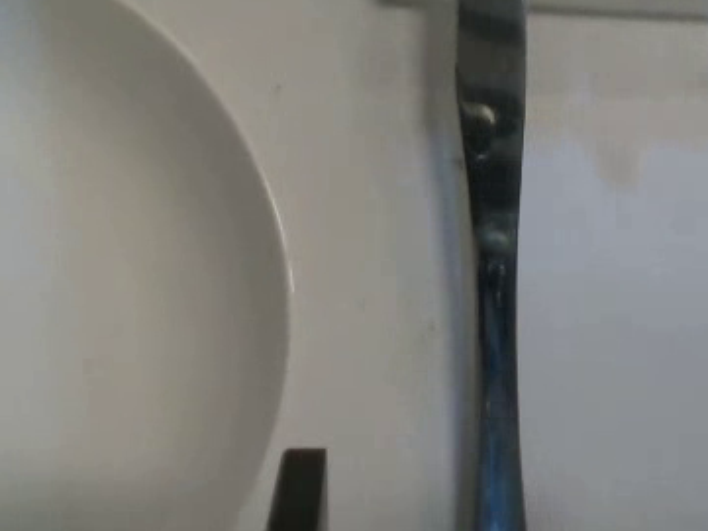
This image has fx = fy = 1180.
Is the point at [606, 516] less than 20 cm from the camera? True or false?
False

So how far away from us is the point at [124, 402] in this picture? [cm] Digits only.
29.4

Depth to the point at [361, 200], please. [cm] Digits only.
30.5

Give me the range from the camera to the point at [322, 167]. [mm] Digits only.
305

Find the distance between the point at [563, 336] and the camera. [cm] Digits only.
30.5

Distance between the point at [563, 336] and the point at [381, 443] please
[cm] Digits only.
5.5

